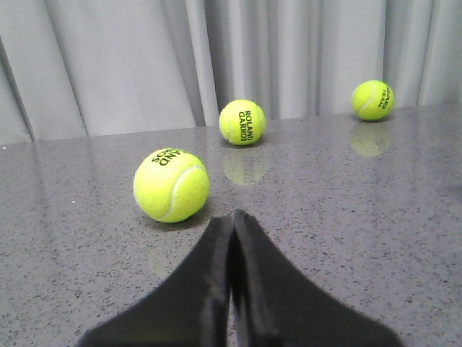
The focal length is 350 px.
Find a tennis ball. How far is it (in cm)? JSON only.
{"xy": [170, 181], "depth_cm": 30.1}
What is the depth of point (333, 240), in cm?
28.6
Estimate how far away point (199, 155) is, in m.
0.509
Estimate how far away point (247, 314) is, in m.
0.079
